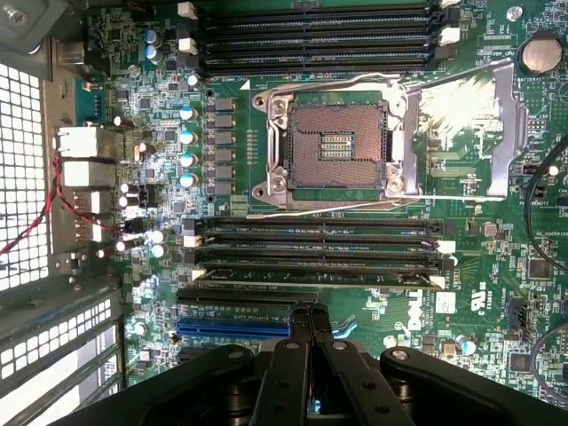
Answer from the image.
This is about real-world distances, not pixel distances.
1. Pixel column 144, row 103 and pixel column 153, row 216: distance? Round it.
About 3 inches
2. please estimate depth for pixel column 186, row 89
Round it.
About 9 inches
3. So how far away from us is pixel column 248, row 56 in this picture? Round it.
About 8 inches
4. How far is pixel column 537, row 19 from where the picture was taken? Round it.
About 8 inches
